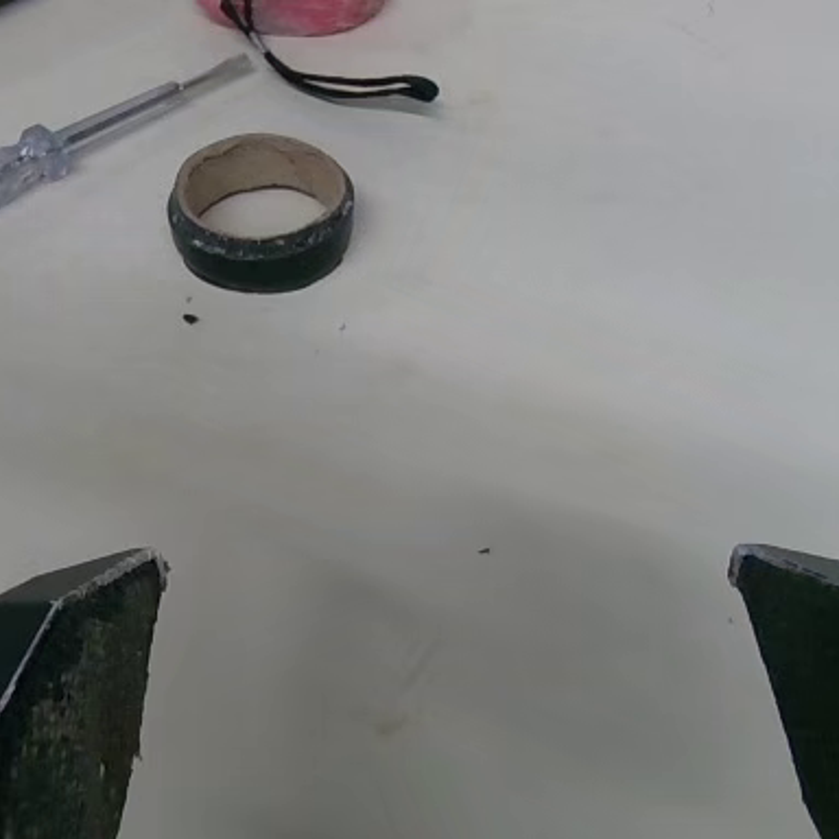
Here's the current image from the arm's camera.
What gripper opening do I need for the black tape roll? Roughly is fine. 42 mm
